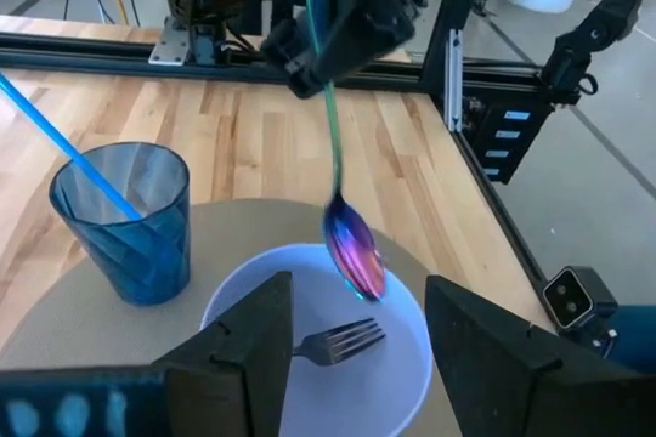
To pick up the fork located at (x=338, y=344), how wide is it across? Around 1.0 in, I'd say.
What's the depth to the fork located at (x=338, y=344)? I'd estimate 11.4 in.
